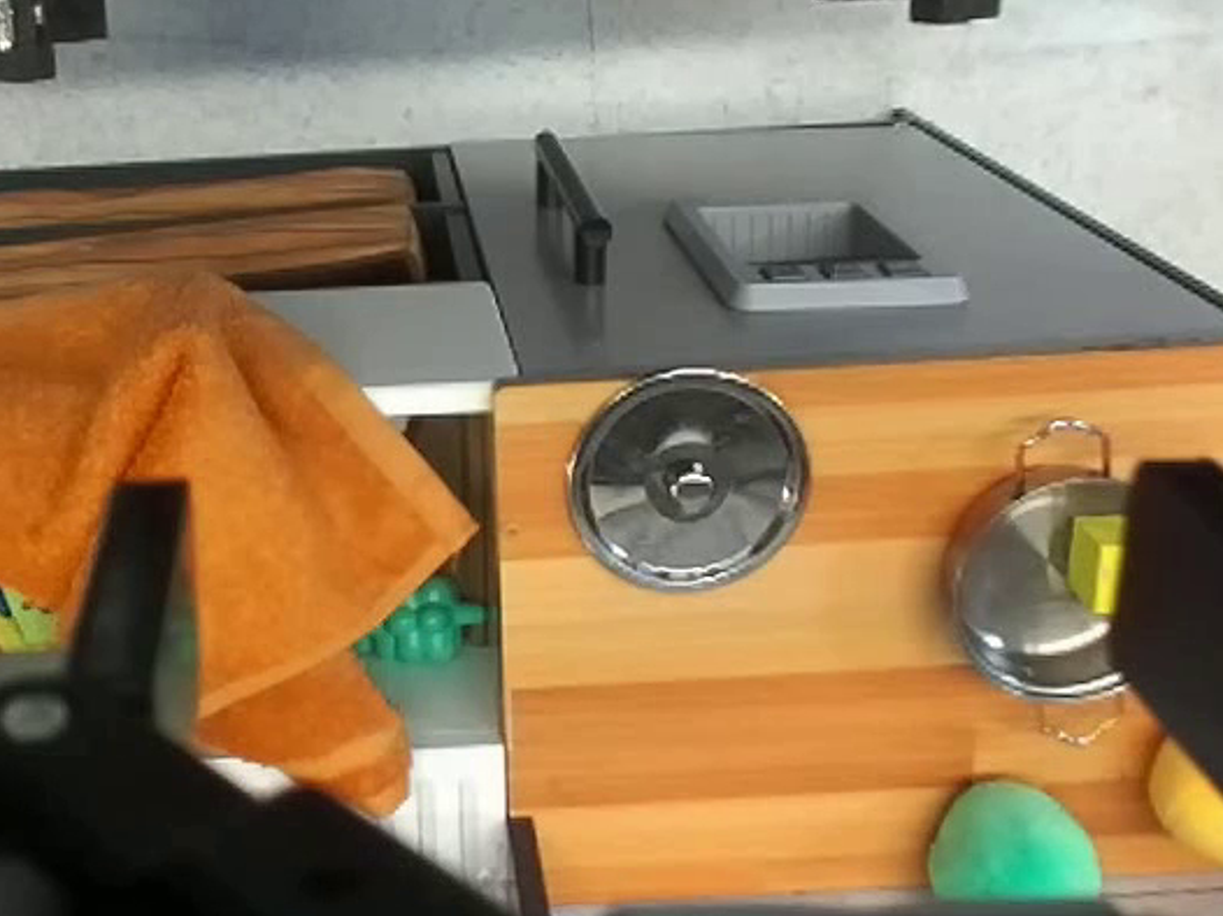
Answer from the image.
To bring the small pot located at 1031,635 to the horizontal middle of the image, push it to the left.
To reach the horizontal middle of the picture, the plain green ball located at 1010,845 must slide left.
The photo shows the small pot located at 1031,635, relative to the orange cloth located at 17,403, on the right.
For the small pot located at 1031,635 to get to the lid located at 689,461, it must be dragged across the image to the left.
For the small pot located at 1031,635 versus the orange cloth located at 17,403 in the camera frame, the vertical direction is down.
